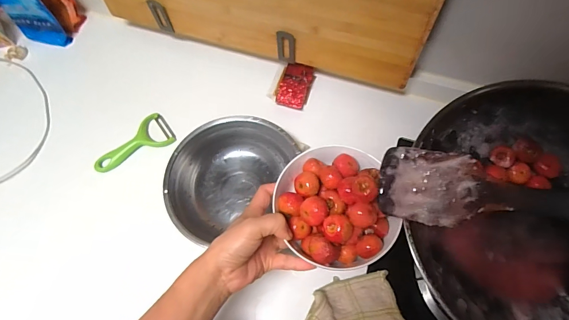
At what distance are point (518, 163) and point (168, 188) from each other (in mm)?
472

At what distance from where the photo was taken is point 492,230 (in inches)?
17.18

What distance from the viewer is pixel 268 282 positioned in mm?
489

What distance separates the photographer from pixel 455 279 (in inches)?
16.02

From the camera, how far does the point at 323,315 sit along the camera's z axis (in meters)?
0.448

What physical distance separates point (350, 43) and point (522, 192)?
1.091 ft

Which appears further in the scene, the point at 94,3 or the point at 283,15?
the point at 94,3

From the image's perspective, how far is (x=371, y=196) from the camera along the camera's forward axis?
1.109ft

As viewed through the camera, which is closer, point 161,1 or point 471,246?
point 471,246

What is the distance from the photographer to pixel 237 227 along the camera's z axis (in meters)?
0.350

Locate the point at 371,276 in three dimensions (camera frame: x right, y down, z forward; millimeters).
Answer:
(121, 161, 479)

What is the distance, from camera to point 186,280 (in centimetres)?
33.5

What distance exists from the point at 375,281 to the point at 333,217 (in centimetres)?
18.1

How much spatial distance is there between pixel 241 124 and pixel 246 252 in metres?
0.251

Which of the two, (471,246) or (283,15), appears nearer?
(471,246)

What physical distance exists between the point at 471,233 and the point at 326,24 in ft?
1.127

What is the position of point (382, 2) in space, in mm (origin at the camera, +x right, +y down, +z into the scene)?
(125, -202, 442)

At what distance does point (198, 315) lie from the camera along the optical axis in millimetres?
324

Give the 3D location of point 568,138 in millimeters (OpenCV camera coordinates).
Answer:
(363, -27, 442)

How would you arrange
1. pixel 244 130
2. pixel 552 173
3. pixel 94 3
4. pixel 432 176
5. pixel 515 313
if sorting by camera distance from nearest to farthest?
pixel 432 176 < pixel 515 313 < pixel 552 173 < pixel 244 130 < pixel 94 3

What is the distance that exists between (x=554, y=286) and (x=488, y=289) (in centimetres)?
7.9

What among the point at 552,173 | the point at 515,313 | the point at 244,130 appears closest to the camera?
the point at 515,313

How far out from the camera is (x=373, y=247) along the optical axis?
0.364 m
